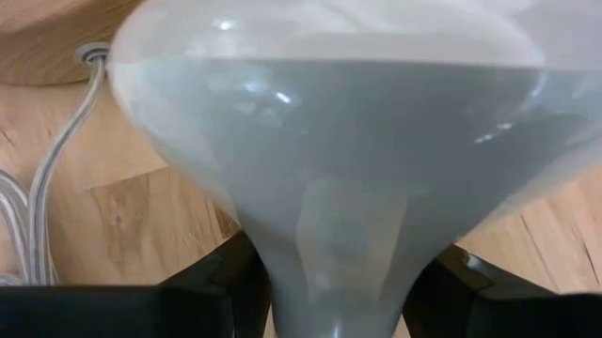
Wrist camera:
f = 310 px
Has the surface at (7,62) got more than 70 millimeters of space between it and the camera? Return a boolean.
True
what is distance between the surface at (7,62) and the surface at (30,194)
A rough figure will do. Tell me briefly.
Close to 46 millimeters.
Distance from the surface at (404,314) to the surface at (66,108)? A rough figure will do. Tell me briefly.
About 140 millimeters.
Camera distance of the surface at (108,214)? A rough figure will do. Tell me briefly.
The depth is 116 millimeters.
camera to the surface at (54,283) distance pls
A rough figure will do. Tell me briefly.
Close to 109 millimeters.
